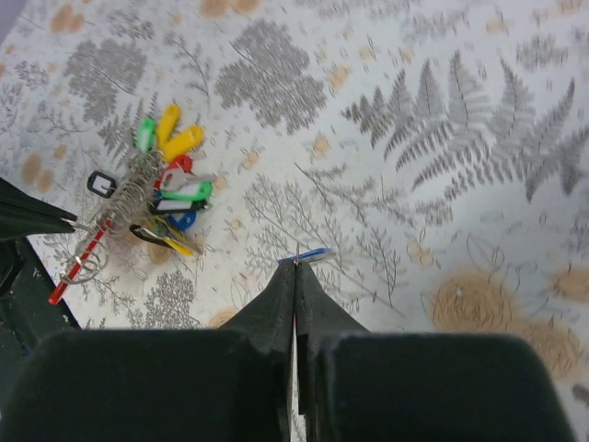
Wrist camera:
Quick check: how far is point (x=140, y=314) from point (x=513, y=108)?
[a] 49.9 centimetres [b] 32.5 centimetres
[b]
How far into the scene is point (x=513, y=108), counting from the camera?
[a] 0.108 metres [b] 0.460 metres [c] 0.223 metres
[c]
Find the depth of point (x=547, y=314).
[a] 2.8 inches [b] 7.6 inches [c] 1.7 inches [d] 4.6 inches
[b]
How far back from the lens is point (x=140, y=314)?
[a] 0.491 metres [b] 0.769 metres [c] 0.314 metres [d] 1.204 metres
[c]
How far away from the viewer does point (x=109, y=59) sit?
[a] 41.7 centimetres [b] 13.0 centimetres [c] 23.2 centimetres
[a]
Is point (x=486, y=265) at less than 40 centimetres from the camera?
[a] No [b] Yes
[b]
